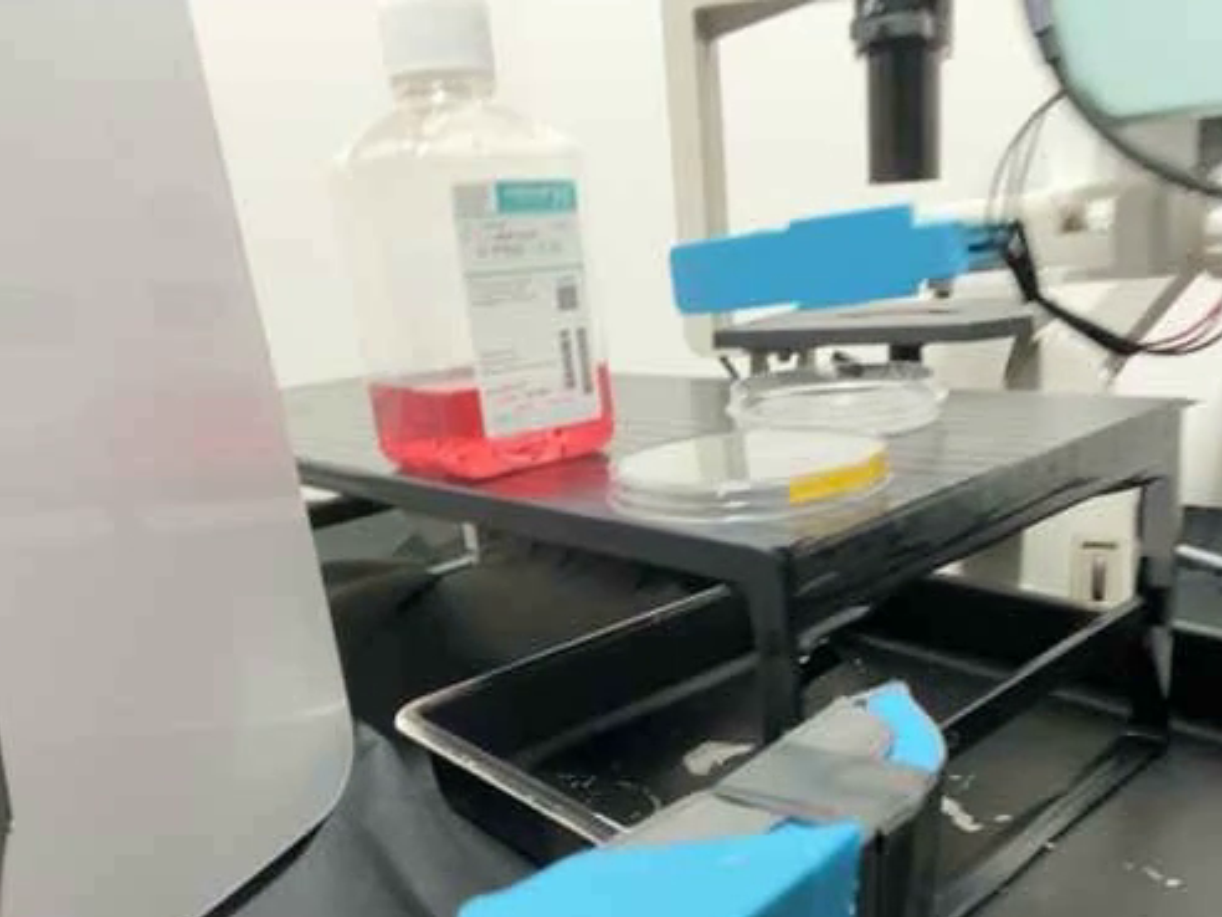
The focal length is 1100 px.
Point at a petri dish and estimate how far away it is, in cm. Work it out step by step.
Location: (758, 470)
Edge pixels: (614, 479), (887, 468)
Span in pixels = √((887 - 614)² + (479 - 468)²) = 273 px
Physical span ≈ 8.4 cm
Depth = focal length · physical span / span in pixels = 1100 · 8.4 / 273 = 33.8 cm
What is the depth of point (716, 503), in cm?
32.0
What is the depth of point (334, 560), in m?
0.867
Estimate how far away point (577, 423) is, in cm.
42.9
